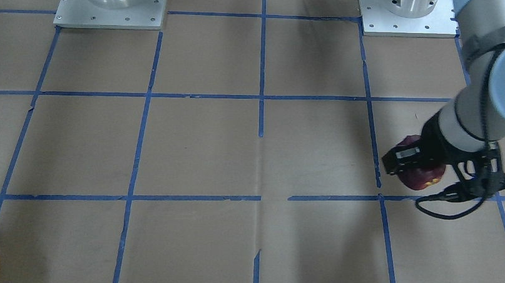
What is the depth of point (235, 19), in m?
1.085
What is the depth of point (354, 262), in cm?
79.7
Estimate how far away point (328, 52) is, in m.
1.046
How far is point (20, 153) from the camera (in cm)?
87.6
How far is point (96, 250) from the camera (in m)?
0.791
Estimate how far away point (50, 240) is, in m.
0.796
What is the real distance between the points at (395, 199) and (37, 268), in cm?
67.0
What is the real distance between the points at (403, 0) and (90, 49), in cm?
75.6
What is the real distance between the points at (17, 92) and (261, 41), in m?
0.547
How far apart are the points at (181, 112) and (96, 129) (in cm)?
17.7
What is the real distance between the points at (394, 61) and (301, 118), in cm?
27.8
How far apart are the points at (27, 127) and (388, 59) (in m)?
0.808
